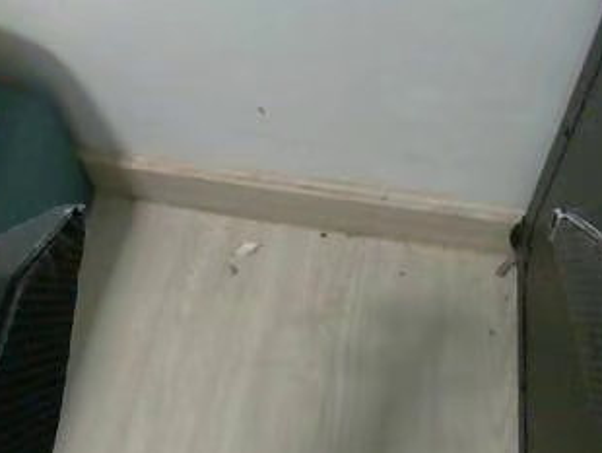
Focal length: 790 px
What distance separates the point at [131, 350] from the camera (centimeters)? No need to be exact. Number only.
85
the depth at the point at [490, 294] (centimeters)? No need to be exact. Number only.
87
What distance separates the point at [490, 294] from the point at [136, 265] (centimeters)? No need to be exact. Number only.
38
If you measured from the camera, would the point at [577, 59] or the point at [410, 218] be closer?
point at [577, 59]
